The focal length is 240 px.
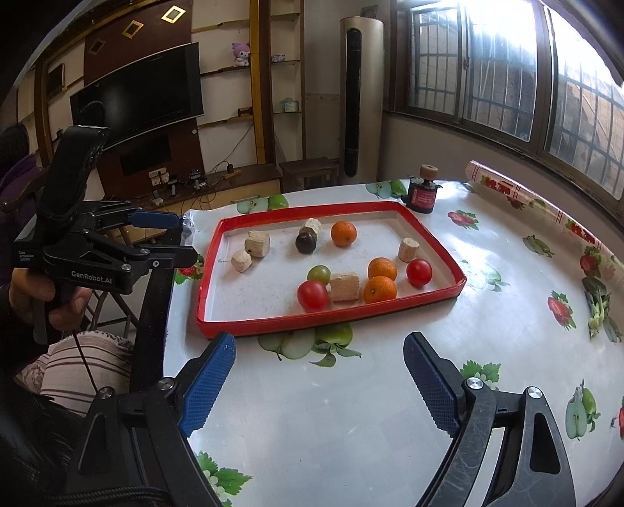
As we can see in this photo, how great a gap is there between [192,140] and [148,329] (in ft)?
6.63

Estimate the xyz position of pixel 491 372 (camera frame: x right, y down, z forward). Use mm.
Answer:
(176, 106, 181)

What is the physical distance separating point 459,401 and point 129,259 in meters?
0.20

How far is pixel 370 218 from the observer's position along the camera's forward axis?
1.297 feet

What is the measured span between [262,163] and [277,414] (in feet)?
7.20

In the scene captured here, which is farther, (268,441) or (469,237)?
(469,237)

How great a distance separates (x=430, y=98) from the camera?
1.52m

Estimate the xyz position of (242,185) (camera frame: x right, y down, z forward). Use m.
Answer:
(-0.578, -0.633, 1.698)

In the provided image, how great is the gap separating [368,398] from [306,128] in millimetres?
2166

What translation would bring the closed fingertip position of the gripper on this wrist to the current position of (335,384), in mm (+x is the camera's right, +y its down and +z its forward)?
(14, 63, 61)

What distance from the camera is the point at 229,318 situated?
0.24 meters

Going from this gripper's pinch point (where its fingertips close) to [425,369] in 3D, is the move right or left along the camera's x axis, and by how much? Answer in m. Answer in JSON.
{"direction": "right", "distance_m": 0.044}

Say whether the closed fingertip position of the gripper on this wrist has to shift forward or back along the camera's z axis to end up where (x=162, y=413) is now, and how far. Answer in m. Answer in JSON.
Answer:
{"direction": "back", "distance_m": 0.076}

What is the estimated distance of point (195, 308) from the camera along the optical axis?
248mm

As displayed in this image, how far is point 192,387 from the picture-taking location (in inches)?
2.72

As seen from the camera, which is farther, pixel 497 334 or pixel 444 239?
pixel 444 239

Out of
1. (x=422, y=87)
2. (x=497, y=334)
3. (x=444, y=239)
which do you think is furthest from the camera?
(x=422, y=87)

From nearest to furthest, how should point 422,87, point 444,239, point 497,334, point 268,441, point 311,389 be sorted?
point 268,441 → point 311,389 → point 497,334 → point 444,239 → point 422,87

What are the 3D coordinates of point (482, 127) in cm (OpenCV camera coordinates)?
(109.4, -94.0, 111.5)

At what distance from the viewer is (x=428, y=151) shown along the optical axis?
1527 mm

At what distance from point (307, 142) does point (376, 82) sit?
832mm

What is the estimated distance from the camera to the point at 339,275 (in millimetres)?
249

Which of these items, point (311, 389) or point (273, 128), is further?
point (273, 128)

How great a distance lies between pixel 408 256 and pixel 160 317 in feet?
1.04

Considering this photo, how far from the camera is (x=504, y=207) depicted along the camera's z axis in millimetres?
465

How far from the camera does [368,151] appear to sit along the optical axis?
1.86 m

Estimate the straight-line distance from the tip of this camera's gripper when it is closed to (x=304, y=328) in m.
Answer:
0.11
